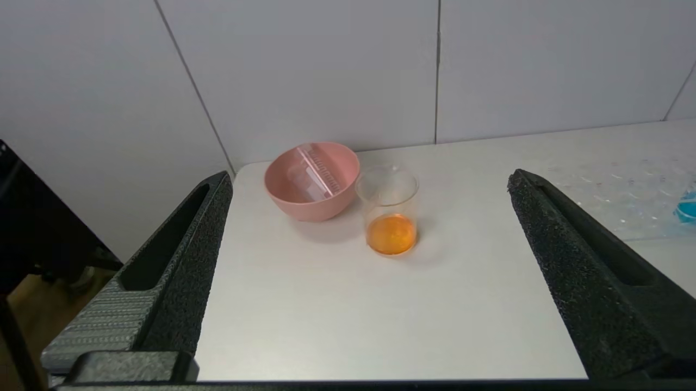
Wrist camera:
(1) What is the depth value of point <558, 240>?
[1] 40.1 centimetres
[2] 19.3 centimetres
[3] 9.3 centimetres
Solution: 3
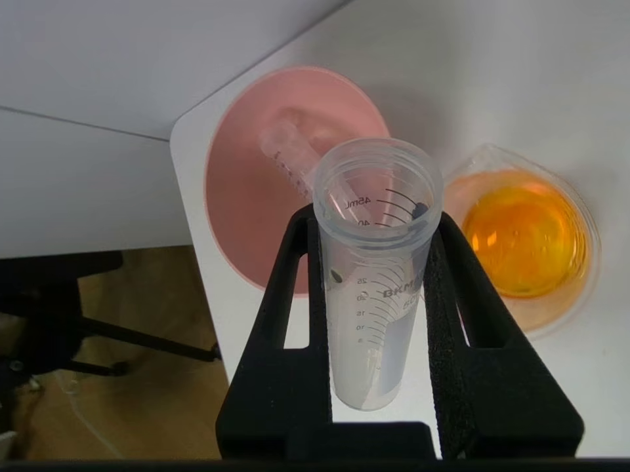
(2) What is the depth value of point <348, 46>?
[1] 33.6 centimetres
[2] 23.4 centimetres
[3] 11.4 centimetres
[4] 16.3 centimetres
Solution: 1
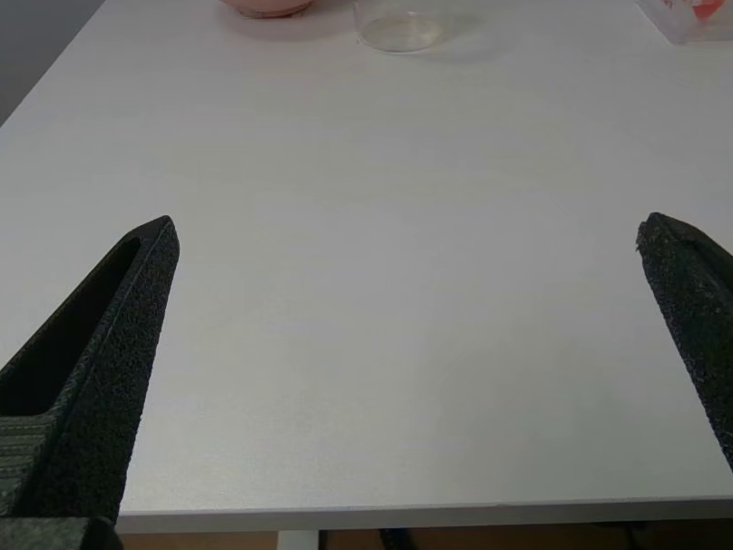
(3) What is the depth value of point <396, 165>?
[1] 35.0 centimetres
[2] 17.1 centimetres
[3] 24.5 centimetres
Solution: 1
